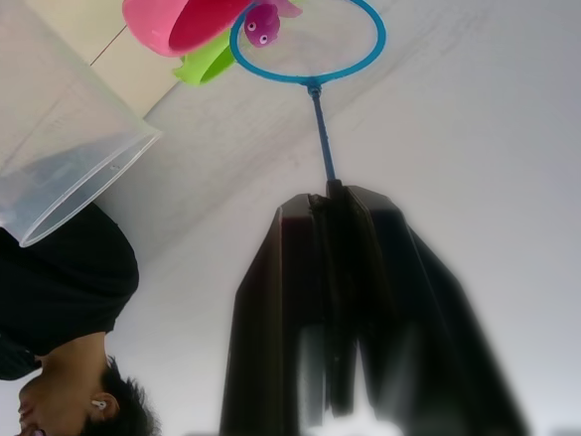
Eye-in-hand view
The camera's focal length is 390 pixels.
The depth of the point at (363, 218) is 7.3cm.
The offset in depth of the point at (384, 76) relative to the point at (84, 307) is -28.2cm.
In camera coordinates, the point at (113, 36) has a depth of 40.2cm.
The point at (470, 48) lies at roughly 56.8cm from the camera.
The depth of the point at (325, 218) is 8.2cm.
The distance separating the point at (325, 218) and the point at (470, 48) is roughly 60.6cm.
